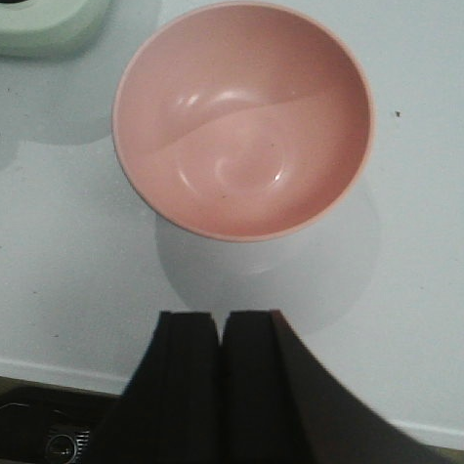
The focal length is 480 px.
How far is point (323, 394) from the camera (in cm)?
7.8
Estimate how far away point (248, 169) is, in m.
0.29
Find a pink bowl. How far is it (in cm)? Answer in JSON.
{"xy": [244, 114], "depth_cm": 29.7}
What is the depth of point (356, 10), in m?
0.33
